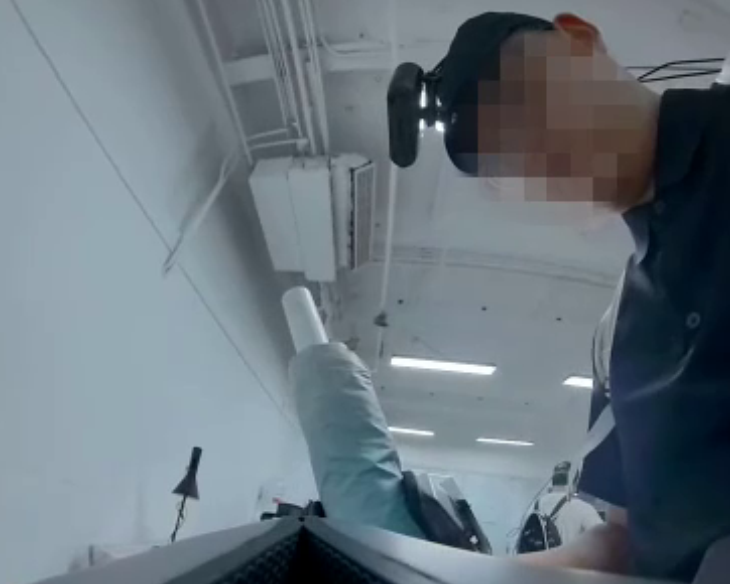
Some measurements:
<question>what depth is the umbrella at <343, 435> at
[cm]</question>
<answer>20</answer>
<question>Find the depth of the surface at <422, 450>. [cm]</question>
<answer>711</answer>
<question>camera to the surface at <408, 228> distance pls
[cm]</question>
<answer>292</answer>
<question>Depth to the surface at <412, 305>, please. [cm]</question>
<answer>408</answer>
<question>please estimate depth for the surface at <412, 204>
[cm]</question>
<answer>272</answer>
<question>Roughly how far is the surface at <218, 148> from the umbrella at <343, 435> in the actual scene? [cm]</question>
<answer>212</answer>
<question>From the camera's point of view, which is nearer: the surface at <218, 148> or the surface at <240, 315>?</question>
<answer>surface at <218, 148></answer>
